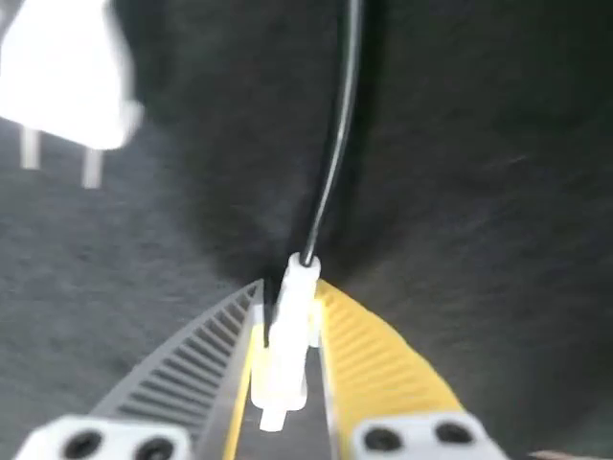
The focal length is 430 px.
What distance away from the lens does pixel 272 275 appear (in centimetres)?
11.6

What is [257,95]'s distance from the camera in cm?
9.1

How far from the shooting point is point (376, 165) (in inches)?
4.00

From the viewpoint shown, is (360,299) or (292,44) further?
(360,299)

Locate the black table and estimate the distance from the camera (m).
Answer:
(479, 144), 0.101 m

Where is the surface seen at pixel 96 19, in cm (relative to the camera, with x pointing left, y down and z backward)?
(3.2, -3.3, -7.1)

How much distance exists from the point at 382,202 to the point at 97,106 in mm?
66

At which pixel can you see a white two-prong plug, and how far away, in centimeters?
(285, 346), 11.0 centimeters

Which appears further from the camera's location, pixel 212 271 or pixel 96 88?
pixel 212 271

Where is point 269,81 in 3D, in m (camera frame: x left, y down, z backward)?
(0.005, -0.029, -0.089)

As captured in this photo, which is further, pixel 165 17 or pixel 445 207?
pixel 445 207

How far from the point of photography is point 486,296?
127mm

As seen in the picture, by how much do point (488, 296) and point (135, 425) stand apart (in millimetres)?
100

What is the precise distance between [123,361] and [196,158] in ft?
0.23

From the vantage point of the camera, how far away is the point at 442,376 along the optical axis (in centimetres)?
14.5

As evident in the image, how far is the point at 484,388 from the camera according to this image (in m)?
0.15

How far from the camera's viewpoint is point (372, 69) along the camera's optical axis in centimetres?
9.0

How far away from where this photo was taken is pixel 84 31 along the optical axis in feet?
0.23
